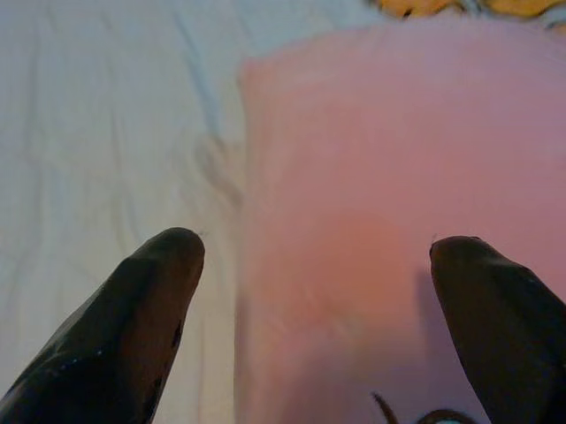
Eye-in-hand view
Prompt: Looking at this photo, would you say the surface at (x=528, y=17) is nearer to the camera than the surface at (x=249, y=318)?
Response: no

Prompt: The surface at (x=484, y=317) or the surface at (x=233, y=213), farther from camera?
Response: That would be the surface at (x=233, y=213).

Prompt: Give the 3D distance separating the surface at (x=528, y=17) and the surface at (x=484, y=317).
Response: 398 mm or so.

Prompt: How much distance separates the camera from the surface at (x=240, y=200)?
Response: About 286 mm.

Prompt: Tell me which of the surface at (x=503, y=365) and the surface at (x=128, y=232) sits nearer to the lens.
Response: The surface at (x=503, y=365) is in front.

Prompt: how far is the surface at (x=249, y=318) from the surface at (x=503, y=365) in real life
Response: Roughly 178 mm.

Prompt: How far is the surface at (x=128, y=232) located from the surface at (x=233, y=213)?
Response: About 85 mm.

